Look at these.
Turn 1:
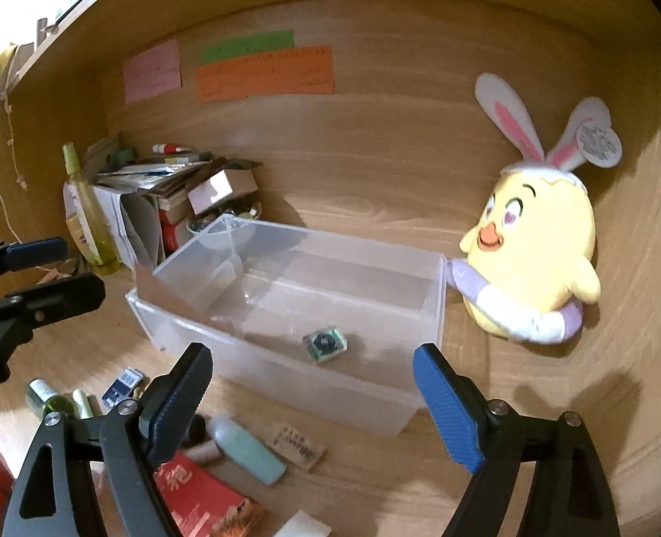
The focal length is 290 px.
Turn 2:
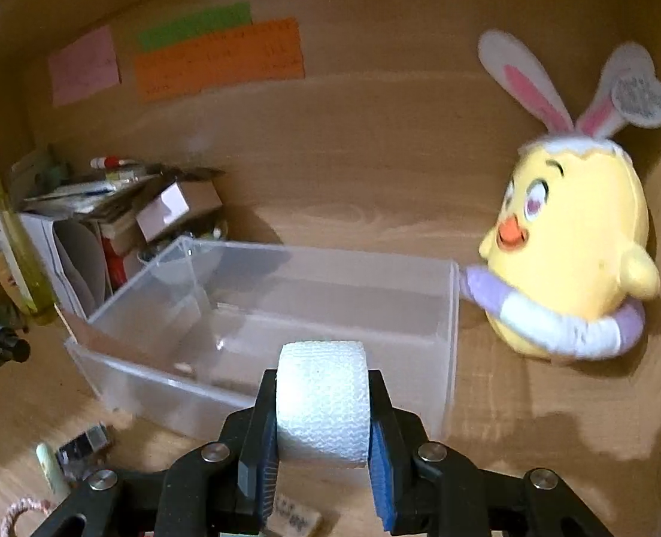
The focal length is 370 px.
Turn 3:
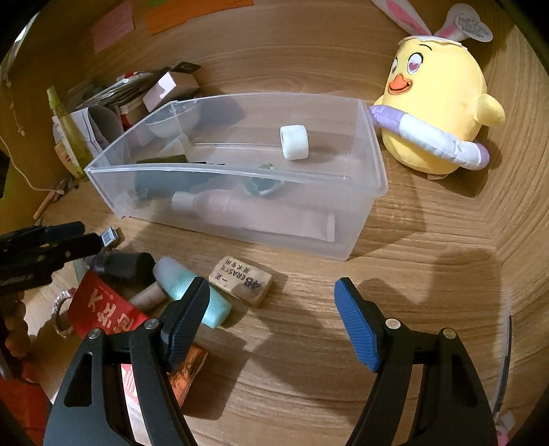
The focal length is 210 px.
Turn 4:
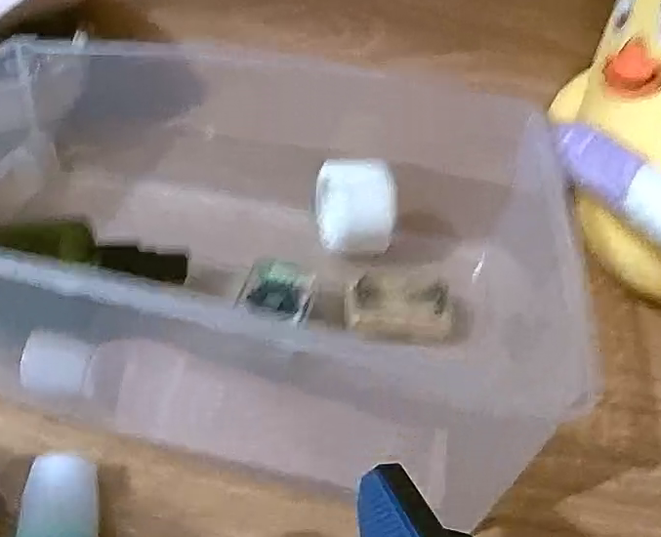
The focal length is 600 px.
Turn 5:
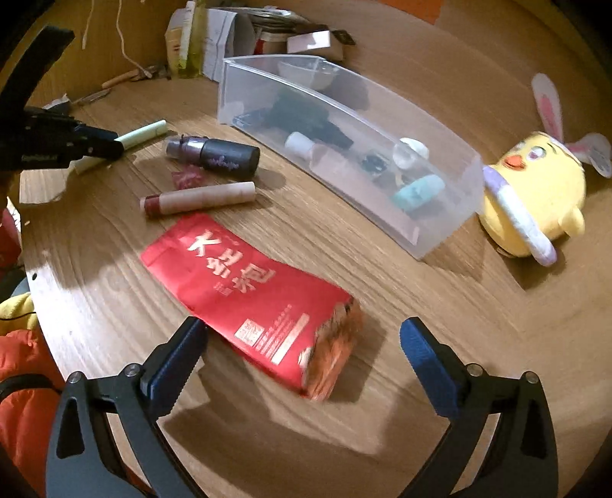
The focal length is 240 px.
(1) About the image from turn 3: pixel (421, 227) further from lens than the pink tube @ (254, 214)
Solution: yep
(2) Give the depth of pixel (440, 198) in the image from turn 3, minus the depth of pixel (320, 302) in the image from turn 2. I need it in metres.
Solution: -0.15 meters
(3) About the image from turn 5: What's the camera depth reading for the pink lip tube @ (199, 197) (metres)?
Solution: approx. 0.15 meters
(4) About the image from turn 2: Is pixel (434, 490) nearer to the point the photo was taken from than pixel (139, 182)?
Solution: yep
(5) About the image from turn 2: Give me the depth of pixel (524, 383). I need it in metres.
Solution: approx. 0.25 meters
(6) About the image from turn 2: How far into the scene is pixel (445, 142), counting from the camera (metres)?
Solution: approx. 0.33 meters
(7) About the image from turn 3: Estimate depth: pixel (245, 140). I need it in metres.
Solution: approx. 0.27 meters
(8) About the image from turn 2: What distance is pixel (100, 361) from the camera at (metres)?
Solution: approx. 0.21 meters
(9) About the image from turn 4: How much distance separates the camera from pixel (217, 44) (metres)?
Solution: approx. 0.36 meters
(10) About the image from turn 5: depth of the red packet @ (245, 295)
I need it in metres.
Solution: approx. 0.11 meters
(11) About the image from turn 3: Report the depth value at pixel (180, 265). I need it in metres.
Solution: approx. 0.15 meters
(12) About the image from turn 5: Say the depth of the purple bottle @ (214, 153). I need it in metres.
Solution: approx. 0.16 meters
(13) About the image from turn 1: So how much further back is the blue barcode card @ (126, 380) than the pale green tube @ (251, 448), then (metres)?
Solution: approx. 0.04 meters
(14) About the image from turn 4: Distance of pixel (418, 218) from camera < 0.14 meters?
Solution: nope
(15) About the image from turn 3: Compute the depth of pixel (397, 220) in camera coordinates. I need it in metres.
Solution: approx. 0.17 meters
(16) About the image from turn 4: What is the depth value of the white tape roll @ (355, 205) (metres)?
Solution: approx. 0.24 meters
